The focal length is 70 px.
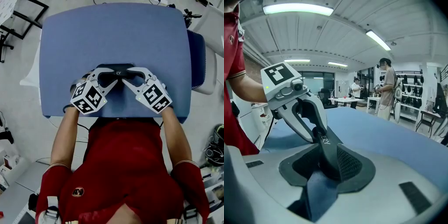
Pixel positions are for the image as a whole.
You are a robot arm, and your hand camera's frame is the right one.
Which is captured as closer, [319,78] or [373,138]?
[373,138]

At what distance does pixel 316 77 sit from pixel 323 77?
0.592m

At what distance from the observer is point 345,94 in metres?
5.483

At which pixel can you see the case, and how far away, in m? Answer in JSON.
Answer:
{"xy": [329, 149], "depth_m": 0.102}

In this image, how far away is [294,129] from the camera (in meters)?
0.109

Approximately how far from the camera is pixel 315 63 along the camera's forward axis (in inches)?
146.95

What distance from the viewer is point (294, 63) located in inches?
124.20

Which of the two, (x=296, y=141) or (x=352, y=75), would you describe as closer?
(x=296, y=141)

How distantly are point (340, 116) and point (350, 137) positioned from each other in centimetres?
22.1

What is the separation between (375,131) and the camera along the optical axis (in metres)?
0.296

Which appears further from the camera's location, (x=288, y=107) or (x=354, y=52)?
(x=354, y=52)

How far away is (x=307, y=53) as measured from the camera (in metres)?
2.252

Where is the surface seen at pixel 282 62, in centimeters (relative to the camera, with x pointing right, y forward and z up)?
(-12.7, 10.7, 12.2)

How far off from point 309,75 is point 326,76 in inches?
51.54

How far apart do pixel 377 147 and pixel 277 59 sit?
4586 mm

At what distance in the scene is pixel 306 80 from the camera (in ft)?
14.481

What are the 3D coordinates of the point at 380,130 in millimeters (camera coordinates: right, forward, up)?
(225, 300, -93)

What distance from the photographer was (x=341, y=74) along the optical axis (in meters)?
5.056
